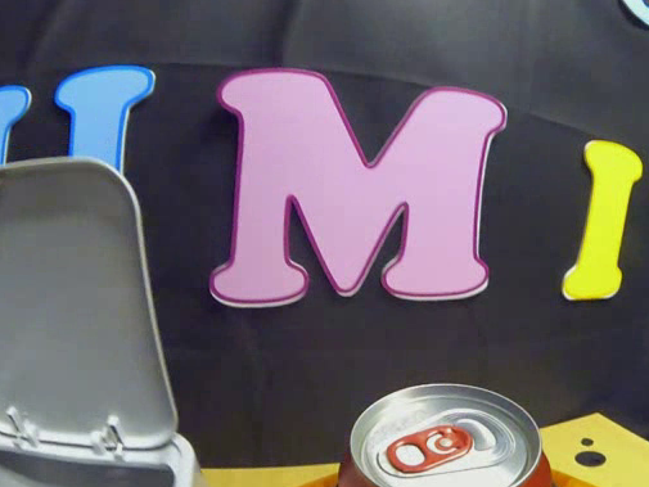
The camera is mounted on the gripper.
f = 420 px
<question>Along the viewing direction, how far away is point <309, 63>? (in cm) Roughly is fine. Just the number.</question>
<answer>45</answer>
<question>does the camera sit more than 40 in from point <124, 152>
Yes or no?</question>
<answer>no</answer>
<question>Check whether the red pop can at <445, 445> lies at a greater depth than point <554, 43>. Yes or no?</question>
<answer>no</answer>
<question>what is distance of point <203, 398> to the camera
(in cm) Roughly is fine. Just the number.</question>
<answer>52</answer>
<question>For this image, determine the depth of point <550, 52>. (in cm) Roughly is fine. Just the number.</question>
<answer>47</answer>
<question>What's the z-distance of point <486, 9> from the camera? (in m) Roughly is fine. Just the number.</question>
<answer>0.45</answer>
